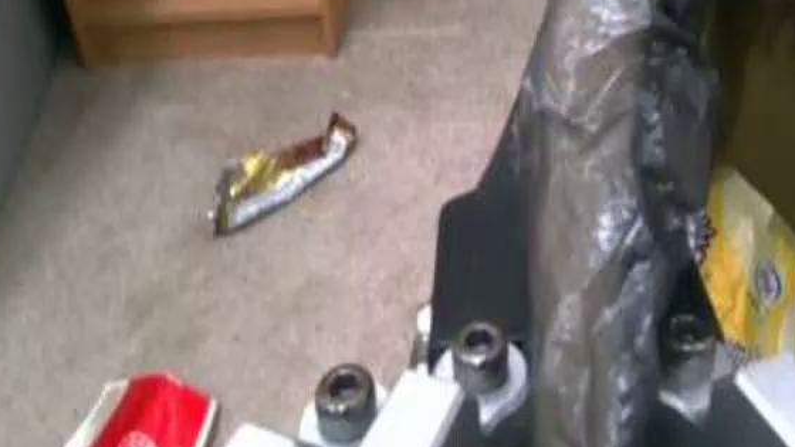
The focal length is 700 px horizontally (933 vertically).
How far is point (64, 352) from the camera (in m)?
0.703
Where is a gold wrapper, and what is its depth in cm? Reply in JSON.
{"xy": [260, 180], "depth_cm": 81.3}
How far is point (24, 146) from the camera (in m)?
0.911
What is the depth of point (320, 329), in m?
0.711
